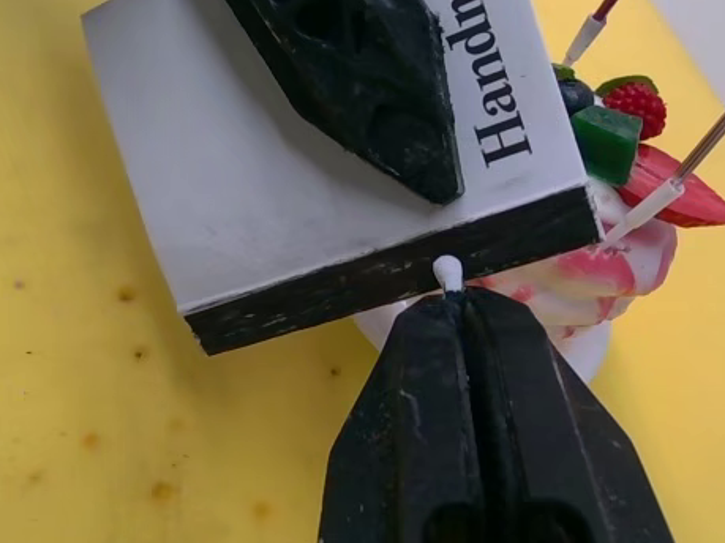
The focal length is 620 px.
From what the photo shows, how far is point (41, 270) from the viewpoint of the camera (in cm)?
16.9

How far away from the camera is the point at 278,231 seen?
119 mm

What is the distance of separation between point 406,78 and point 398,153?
13 mm

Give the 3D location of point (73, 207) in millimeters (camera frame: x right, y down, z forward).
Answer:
(-82, -18, 180)

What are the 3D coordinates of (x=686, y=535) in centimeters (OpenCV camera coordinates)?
(11.7, 9.6, 21.7)

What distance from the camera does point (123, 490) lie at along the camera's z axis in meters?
0.15

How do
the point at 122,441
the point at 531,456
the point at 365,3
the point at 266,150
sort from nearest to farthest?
the point at 531,456 < the point at 365,3 < the point at 266,150 < the point at 122,441

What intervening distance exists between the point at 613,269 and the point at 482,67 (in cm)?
8.5

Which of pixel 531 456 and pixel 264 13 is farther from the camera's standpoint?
pixel 264 13

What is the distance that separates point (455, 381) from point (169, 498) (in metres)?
0.11

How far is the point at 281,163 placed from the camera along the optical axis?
11.7cm

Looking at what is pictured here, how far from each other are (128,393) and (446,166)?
10.7cm

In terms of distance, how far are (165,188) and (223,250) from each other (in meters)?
0.02

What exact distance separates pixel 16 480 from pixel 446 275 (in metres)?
0.11

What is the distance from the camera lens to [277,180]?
0.12 metres

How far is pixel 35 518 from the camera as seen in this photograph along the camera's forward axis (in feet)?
0.47

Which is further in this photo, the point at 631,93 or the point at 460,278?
the point at 631,93

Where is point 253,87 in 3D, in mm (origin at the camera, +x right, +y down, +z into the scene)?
(-20, -35, 116)

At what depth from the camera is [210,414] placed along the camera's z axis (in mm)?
169

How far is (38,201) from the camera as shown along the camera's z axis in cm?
17.7

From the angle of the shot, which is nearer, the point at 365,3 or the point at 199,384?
the point at 365,3

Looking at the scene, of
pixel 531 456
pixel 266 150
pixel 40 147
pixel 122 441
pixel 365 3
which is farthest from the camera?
pixel 40 147

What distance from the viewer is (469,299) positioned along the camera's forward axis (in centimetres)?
9.5
